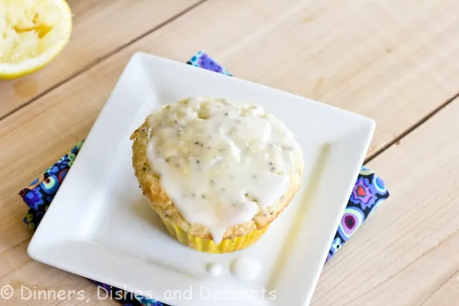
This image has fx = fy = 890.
grip width for the white frosting droplet at pixel (245, 269): 1.3 cm
grip width for the muffin at pixel (216, 171): 7.5 cm
the muffin at pixel (216, 171) z distance from camera: 38.8 cm
